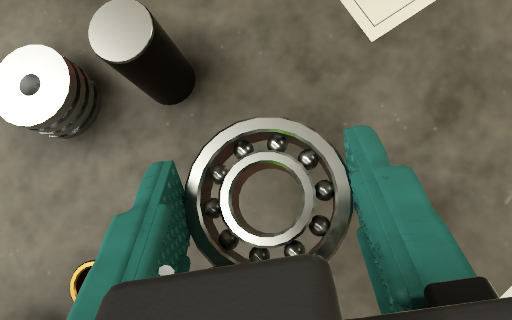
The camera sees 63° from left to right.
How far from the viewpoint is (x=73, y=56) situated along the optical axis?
0.344 m

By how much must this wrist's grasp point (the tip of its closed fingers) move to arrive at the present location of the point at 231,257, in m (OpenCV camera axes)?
(-0.012, 0.029, -0.007)

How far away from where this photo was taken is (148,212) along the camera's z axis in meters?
0.128

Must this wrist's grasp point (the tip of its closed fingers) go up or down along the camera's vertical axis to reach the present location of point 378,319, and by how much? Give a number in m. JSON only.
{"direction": "down", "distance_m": 0.021}

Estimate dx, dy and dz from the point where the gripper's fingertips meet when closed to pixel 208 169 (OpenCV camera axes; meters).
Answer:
(-0.021, -0.002, 0.000)

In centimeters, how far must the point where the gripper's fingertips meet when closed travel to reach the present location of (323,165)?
2.3

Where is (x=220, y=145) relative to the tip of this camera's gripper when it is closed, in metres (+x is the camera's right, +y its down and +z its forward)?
(-0.016, -0.011, -0.002)

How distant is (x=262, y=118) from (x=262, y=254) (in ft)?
0.164

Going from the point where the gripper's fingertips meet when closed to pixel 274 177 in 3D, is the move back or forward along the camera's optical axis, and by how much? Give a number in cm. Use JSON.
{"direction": "forward", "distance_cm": 15.0}

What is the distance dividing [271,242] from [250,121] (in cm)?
4.5

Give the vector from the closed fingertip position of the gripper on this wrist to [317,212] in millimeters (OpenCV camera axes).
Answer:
(41, 32, 142)

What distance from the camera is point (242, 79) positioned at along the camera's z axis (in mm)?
322

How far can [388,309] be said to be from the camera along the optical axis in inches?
4.26

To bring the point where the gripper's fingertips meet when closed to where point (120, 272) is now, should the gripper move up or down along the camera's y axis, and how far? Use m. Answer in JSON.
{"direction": "down", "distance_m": 0.023}

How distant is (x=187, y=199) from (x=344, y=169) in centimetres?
5.8

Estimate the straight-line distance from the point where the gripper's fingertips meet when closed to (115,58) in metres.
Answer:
0.132

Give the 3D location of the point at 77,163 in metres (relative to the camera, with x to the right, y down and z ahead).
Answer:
(-0.140, 0.003, 0.330)

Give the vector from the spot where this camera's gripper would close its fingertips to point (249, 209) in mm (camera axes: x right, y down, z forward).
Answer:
(-8, 30, 149)

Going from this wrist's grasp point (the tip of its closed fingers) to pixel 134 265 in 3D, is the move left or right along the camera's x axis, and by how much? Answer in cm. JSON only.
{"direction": "left", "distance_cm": 3.4}

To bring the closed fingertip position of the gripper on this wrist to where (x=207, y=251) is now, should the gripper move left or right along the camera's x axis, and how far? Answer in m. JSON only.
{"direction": "left", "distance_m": 0.020}
